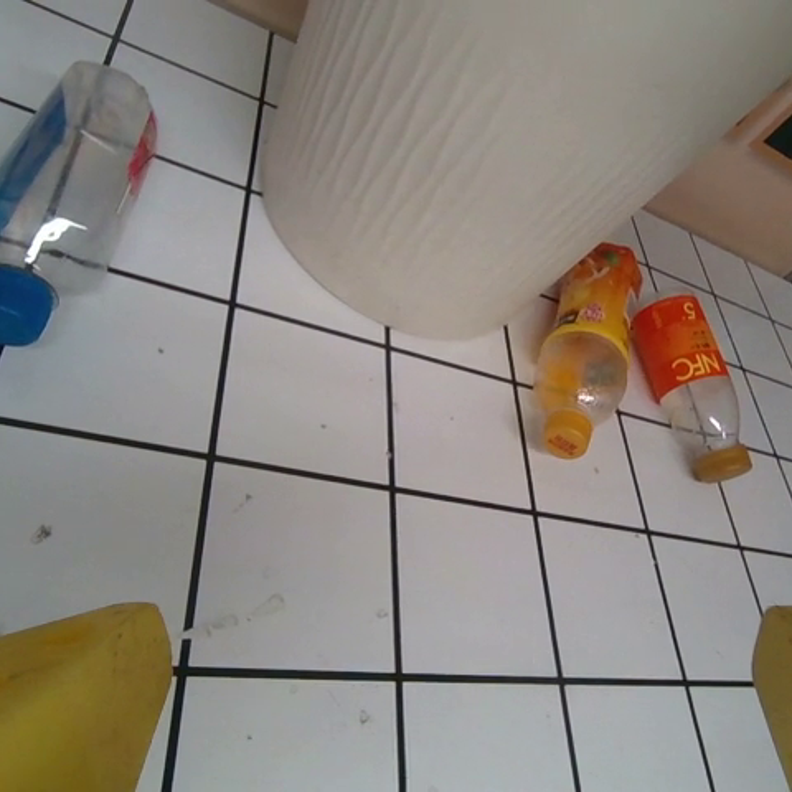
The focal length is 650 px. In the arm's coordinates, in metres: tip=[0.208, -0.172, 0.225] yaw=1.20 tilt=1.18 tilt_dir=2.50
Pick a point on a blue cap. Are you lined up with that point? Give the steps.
Blue cap: pixel (10, 307)
Going straight down, the gripper lands at: (150, 785)
Error right in the picture ≈ -0.106 m
Error up in the picture ≈ 0.164 m
Picture right, in the arm's axes = (cos(yaw), sin(yaw)) = (cos(1.20), sin(1.20)) = (0.362, 0.932)
Picture up, in the arm's axes = (-sin(yaw), cos(yaw)) = (-0.932, 0.362)
Move = error right × picture right + error up × picture up = -0.106 × (0.362, 0.932) + 0.164 × (-0.932, 0.362) = (-0.191, -0.039) m
Target = tip + move = (0.208, -0.172) + (-0.191, -0.039) = (0.017, -0.211) m
Length of the move = √((-0.191)² + (-0.039)²) = 0.195 m
Lined up (within 0.02 m)? 0.195 ≥ 0.02, so no
